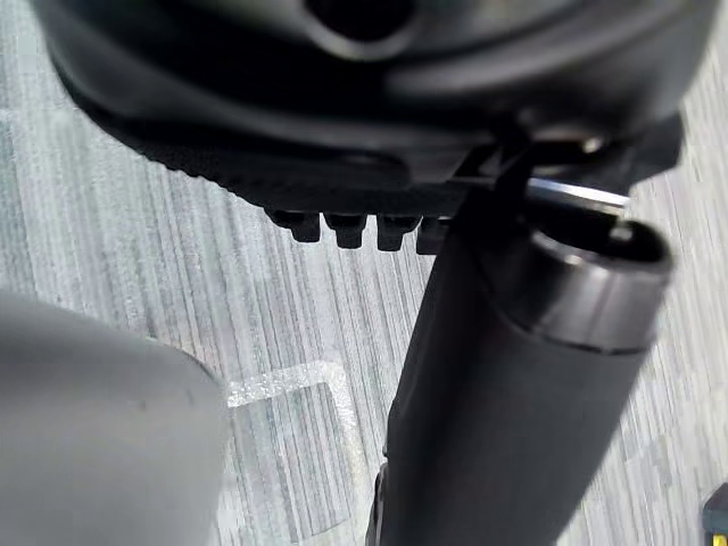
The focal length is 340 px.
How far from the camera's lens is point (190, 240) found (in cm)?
49.7

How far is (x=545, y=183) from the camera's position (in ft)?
0.33

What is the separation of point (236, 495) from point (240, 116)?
54.5 cm

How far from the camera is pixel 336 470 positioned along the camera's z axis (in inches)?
22.36

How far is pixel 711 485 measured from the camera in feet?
3.51

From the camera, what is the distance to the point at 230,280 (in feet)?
1.69

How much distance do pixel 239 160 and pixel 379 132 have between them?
7.6 cm

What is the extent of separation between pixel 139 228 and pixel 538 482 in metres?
0.55

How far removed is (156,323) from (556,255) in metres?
0.52

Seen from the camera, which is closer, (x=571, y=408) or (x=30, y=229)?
(x=571, y=408)

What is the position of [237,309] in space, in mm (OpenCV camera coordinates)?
(-214, 32, 518)

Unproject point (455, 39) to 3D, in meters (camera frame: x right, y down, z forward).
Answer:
(0.025, -0.081, 0.110)

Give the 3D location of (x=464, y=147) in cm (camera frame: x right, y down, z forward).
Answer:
(2.5, -4.0, 9.5)

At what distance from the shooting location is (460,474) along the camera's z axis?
116mm

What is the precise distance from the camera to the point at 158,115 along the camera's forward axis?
134mm

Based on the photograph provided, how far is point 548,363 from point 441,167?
0.09 meters

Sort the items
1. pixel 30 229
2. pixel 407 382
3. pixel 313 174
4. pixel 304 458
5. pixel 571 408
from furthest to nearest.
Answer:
pixel 304 458 > pixel 30 229 > pixel 407 382 > pixel 571 408 > pixel 313 174

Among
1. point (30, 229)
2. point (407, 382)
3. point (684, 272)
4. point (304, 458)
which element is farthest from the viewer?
point (684, 272)

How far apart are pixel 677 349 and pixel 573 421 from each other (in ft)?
4.13

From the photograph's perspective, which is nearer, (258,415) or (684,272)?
(258,415)

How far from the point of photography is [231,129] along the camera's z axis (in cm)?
13.2

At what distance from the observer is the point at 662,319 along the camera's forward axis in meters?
1.00

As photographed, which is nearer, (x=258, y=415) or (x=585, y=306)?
(x=585, y=306)
